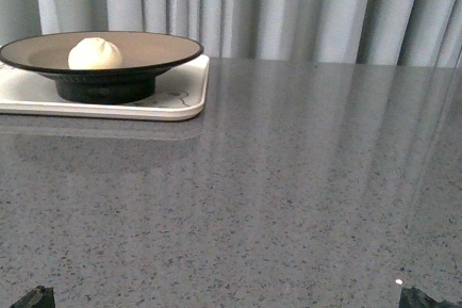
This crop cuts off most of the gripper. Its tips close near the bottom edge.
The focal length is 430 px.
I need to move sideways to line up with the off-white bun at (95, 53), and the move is 0.10 meters left.
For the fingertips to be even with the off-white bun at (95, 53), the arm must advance 0.38 meters.
